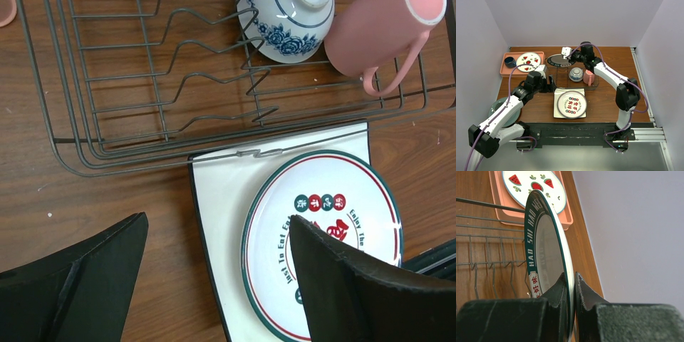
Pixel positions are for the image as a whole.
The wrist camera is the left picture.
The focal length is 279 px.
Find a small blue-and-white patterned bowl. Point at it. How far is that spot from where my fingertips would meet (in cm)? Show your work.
Where the fingertips would meet: pixel (217, 219), depth ≈ 14.8 cm
Small blue-and-white patterned bowl: pixel (289, 24), depth ≈ 28.5 cm
Ahead = object depth - fingertip depth = 28.5 - 14.8 = 13.7 cm
Right of the fingertips ≈ 6.6 cm
Down from the fingertips ≈ -17.8 cm
Distance = √(ahead² + right² + down²) = √(13.7² + 6.6² + (-17.8)²) = 23.4 cm
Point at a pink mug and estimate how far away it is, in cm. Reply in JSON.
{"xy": [370, 36], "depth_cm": 29.7}
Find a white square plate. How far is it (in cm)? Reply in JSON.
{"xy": [222, 200], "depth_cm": 25.3}
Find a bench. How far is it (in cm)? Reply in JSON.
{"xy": [42, 206], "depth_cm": 26.2}
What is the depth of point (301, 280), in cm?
12.4
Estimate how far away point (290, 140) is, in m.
0.281
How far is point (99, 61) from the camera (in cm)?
28.2
